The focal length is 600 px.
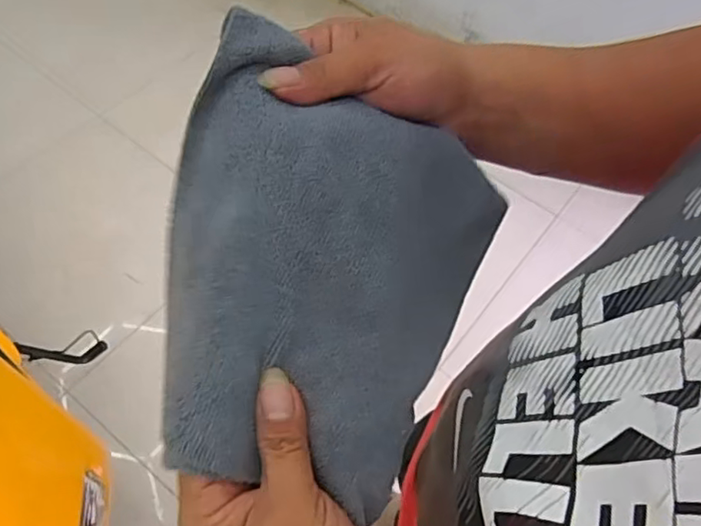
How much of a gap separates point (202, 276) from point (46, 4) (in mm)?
2293

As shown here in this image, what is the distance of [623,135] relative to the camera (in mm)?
365

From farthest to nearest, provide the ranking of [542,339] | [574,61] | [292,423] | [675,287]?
[574,61] → [542,339] → [292,423] → [675,287]

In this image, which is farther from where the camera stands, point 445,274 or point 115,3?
point 115,3

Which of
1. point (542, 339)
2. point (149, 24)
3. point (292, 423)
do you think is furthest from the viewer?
point (149, 24)

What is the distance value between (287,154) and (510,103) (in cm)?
13.5

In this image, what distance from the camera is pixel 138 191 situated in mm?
1632

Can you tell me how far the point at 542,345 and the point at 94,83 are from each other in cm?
179.8

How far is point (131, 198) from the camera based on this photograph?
1.63 metres

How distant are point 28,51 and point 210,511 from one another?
1.86m

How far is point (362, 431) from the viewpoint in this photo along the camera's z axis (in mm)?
264

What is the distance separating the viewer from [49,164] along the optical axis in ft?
5.15

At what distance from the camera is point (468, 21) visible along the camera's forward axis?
6.219ft

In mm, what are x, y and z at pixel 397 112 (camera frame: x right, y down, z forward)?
(23, -77, 312)

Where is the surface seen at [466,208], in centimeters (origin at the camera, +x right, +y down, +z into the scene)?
(6.2, -3.0, 33.3)

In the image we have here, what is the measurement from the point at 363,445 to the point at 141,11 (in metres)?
2.06

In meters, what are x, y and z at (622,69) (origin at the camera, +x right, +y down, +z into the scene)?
(0.153, -0.110, 0.358)

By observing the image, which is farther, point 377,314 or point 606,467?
point 377,314

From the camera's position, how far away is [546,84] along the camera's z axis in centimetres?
34.5

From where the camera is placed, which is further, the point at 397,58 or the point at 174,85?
the point at 174,85

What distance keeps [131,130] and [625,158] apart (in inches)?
62.58

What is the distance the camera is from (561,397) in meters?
0.26

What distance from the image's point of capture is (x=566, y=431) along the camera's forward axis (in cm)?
25.2
